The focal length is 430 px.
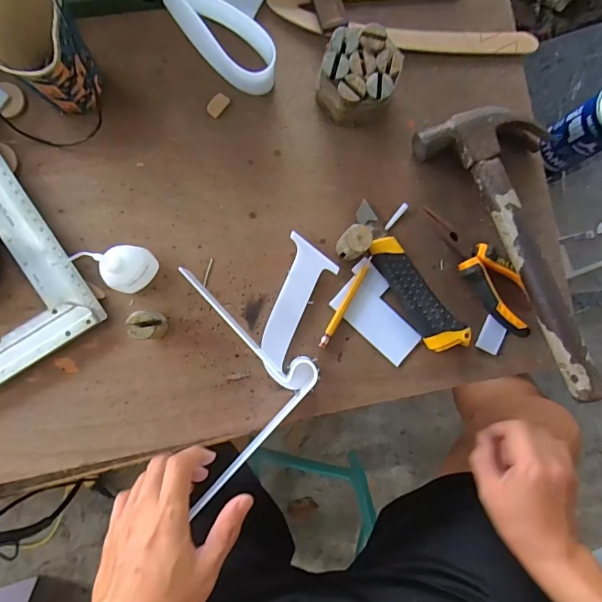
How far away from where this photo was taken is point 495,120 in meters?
0.417

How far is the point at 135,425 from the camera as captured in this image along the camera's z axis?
40.6 centimetres

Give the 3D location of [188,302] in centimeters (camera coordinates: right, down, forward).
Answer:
(-10.8, 0.1, 41.6)

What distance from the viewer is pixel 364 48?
15.32 inches

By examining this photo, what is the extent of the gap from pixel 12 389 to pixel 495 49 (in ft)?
1.902

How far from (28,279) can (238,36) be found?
0.971ft

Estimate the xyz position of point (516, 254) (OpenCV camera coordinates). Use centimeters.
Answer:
(20.4, -4.4, 40.8)

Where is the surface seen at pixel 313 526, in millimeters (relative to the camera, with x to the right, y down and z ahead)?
(32, 606, 1155)

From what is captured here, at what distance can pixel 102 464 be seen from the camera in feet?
1.368

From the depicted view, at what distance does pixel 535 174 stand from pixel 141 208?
0.401 metres

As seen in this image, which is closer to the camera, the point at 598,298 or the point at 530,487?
the point at 530,487

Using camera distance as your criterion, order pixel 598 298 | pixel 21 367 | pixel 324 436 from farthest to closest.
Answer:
pixel 324 436 → pixel 598 298 → pixel 21 367

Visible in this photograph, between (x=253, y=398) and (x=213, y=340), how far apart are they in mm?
69

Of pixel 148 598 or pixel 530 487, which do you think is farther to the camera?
pixel 530 487

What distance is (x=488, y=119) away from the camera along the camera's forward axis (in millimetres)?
416

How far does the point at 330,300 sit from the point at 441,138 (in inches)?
7.44

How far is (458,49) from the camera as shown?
17.43 inches

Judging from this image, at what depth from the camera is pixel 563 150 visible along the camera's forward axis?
1.843 feet

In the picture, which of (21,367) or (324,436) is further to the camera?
(324,436)

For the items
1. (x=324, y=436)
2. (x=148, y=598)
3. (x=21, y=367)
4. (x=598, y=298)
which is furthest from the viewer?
(x=324, y=436)

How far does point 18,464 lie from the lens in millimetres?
395

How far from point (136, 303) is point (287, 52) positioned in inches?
11.52

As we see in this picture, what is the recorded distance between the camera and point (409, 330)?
1.406 feet
